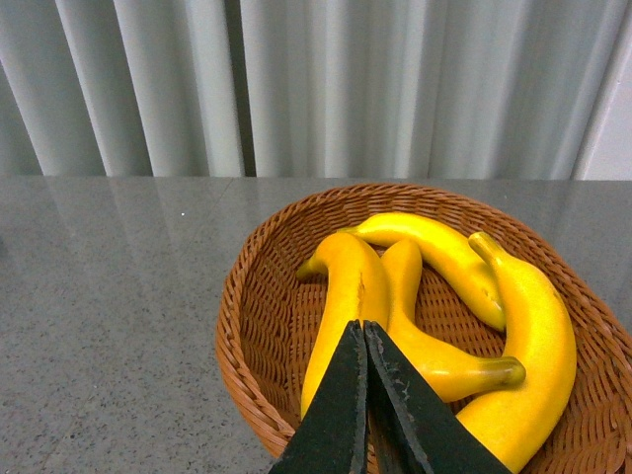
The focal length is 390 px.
(1) The spot at pixel (585, 306) from the spot at pixel (23, 412), distance? (in cm)
Solution: ~39.2 cm
(2) How far away from the viewer does the spot at pixel (407, 45) sit? (in cm)
Solution: ~54.8 cm
(3) Depth estimate for the spot at pixel (586, 438), please. (in cm)
Solution: ~20.3 cm
